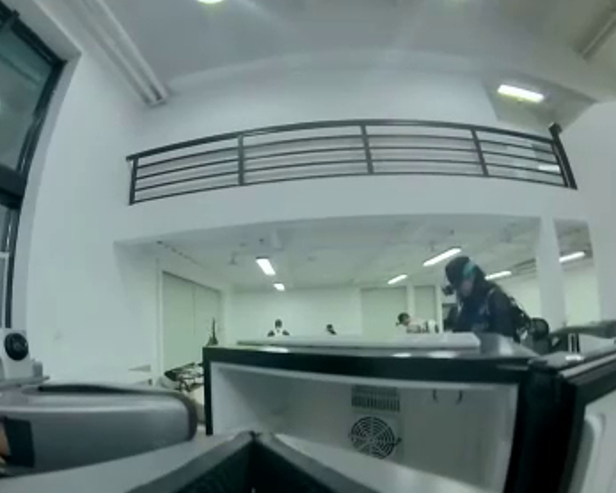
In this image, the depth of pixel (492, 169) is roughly 3402 millimeters.
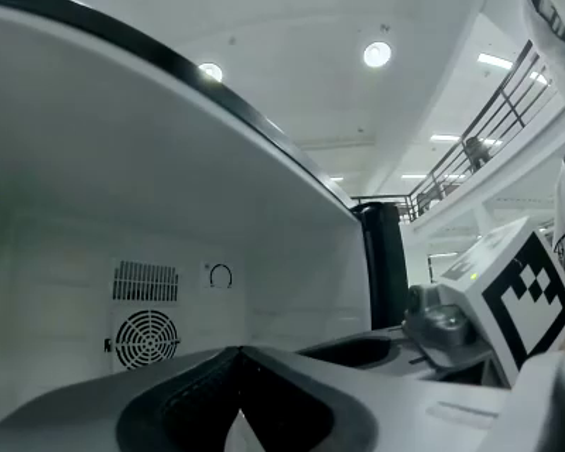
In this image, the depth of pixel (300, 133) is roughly 6437 millimeters.
